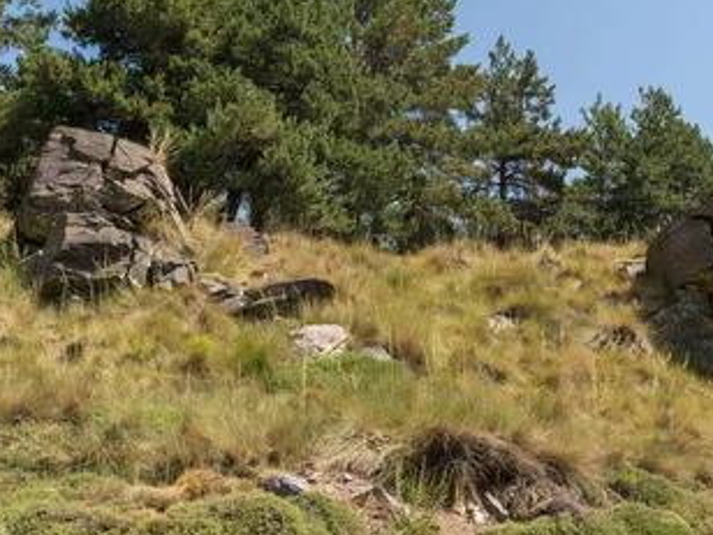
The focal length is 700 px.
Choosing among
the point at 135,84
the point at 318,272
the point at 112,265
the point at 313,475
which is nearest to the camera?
the point at 313,475

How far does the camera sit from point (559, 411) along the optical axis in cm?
578

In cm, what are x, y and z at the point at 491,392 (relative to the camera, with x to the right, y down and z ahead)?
(114, 105, 573)

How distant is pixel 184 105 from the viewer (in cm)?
1406

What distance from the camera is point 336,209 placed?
1485 cm

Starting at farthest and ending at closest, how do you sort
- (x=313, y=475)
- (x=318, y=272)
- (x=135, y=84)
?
(x=135, y=84) > (x=318, y=272) > (x=313, y=475)

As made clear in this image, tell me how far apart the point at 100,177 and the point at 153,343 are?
366 cm

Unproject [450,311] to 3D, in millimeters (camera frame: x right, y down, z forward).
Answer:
(1281, 607, 9430)

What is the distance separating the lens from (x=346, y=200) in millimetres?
16055

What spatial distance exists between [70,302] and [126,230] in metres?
1.52

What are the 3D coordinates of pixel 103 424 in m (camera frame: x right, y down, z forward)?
(-1.73, 1.09, 4.92)

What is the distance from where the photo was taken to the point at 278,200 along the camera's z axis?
14135 millimetres

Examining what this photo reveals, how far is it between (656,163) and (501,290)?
1505cm

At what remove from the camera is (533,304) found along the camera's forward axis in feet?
31.4

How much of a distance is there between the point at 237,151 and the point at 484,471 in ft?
33.2

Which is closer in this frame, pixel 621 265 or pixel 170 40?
pixel 621 265

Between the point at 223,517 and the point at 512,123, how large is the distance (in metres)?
21.5

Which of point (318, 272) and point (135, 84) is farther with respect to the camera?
point (135, 84)

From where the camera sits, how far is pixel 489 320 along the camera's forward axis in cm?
904

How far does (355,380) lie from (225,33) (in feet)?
36.5

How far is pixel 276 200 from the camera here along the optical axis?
1415 centimetres

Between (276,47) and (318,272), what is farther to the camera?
(276,47)

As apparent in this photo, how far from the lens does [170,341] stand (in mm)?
7330
